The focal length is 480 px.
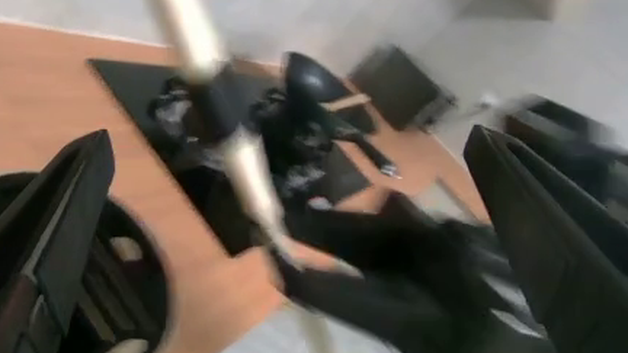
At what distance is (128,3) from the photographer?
0.77 metres

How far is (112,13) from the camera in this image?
76.8 cm

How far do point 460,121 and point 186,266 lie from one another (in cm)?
169.4

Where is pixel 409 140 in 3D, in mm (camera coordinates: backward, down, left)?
(-1780, -135, -342)

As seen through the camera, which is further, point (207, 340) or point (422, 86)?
point (422, 86)

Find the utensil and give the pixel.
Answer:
(215,87)

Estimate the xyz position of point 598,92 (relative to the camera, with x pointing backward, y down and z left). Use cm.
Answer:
(-189.5, -31.9, -106.1)

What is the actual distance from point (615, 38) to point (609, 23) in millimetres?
58

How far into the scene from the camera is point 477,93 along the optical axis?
2.04 metres

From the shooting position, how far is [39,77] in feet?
2.05

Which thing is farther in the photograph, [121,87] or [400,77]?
[400,77]

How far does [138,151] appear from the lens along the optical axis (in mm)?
669

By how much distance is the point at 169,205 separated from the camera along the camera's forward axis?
25.87 inches

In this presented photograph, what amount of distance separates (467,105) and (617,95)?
515 mm

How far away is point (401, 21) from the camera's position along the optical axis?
166.7cm

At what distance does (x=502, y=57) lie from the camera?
78.48 inches

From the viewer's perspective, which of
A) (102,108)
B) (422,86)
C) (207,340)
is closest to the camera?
(207,340)

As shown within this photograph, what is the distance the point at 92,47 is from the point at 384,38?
1177 millimetres
